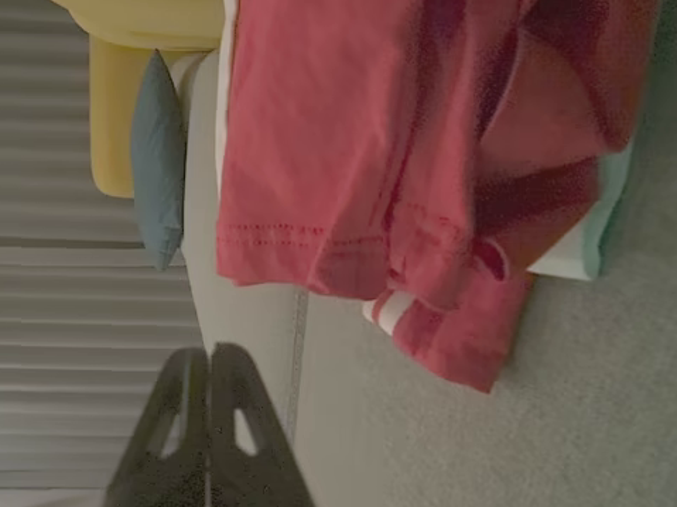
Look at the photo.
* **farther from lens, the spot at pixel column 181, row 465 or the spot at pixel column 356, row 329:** the spot at pixel column 356, row 329
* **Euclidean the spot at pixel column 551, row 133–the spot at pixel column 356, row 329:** 0.194 m
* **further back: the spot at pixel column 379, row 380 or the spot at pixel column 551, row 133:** the spot at pixel column 379, row 380
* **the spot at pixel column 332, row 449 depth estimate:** 0.363 m
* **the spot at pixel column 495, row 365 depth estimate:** 0.210 m
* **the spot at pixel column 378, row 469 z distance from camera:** 0.301 m
